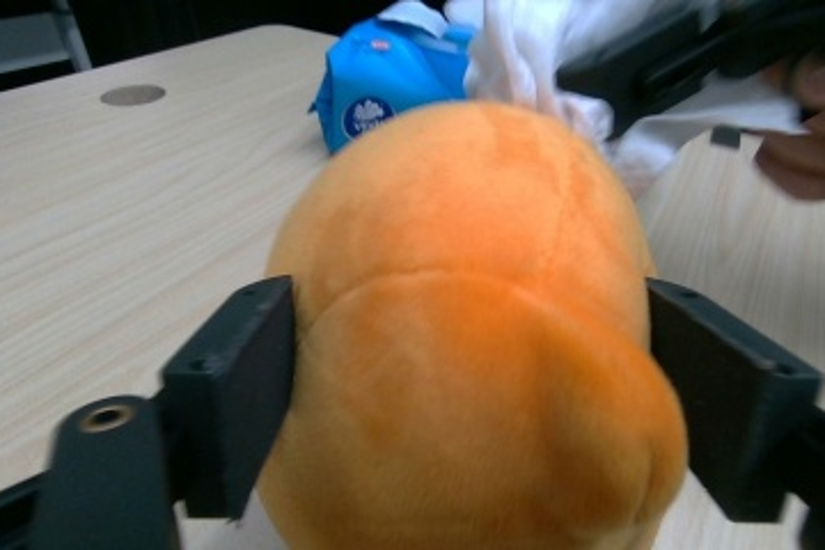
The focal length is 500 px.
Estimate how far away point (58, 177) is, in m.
0.305
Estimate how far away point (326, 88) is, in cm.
31.5
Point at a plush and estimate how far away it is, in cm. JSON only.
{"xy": [470, 333], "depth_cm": 7.2}
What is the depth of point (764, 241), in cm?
28.9
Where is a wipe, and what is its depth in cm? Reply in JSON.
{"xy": [528, 44], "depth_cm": 12.1}
